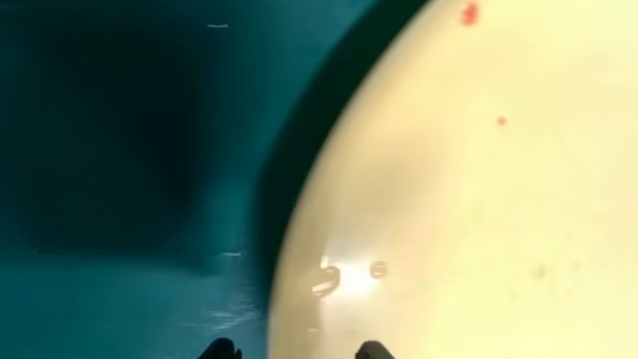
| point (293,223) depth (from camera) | 11.0 centimetres. |
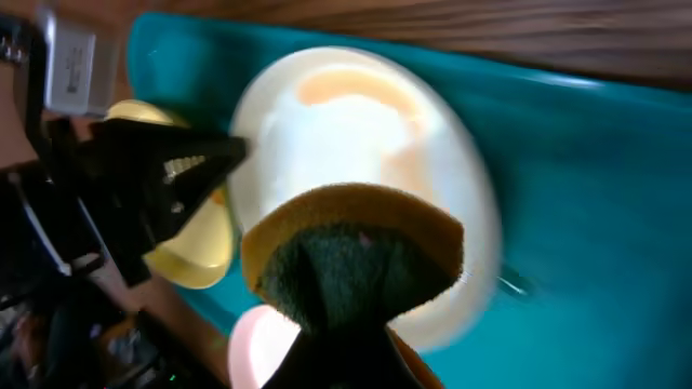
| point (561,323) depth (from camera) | 17.4 centimetres. |
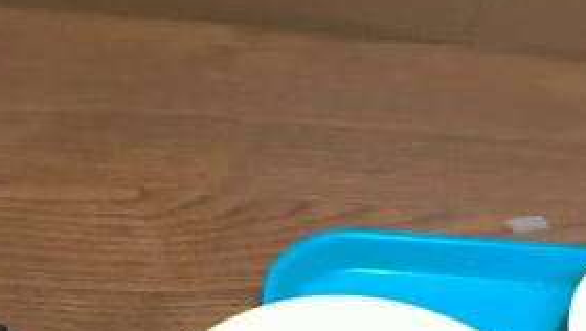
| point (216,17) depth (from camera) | 62.6 centimetres. |
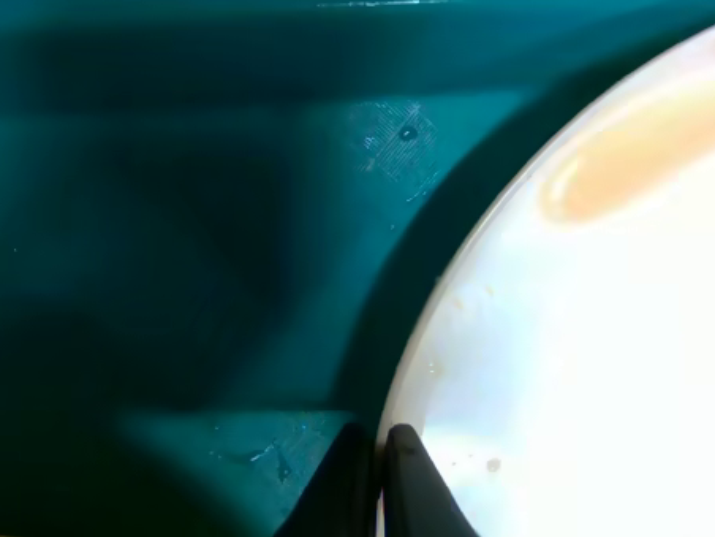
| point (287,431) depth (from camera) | 10.7 centimetres. |
